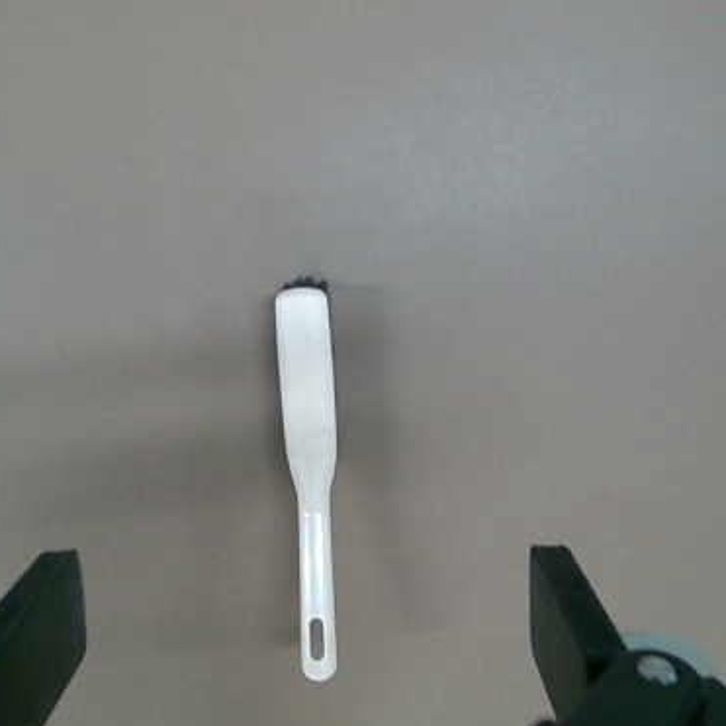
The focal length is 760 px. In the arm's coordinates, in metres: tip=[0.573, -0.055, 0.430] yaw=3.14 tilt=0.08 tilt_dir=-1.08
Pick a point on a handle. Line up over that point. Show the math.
Handle: at (319, 654)
Spot straight below the gripper: (360, 336)
Gap right in the image ~ -0.032 m
Gap up in the image ~ -0.231 m
Image right, in the arm's axes = (cos(yaw), sin(yaw)) = (cos(3.14), sin(3.14)) = (-1.000, 0.002)
Image up, in the arm's axes = (-sin(yaw), cos(yaw)) = (-0.002, -1.000)
Move = gap right * image right + gap up * image up = -0.032 * (-1.000, 0.002) + (-0.231) * (-0.002, -1.000) = (0.032, 0.231) m
Target = tip + move = (0.573, -0.055) + (0.032, 0.231) = (0.605, 0.176) m
Distance to move = sqrt(0.032**2 + 0.231**2) = 0.233 m
Lined up to begin with (within 0.02 m)? 0.233 >= 0.02, so no
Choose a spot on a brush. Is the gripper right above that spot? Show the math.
Brush: at (302, 306)
Spot straight below the gripper: (360, 336)
Gap right in the image ~ -0.040 m
Gap up in the image ~ 0.027 m
Image right, in the arm's axes = (cos(yaw), sin(yaw)) = (cos(3.14), sin(3.14)) = (-1.000, 0.002)
Image up, in the arm's axes = (-sin(yaw), cos(yaw)) = (-0.002, -1.000)
Move = gap right * image right + gap up * image up = -0.040 * (-1.000, 0.002) + 0.027 * (-0.002, -1.000) = (0.040, -0.027) m
Target = tip + move = (0.573, -0.055) + (0.040, -0.027) = (0.613, -0.082) m
Distance to move = sqrt(0.040**2 + (-0.027)**2) = 0.048 m
Lined up (within 0.02 m)? 0.048 >= 0.02, so no
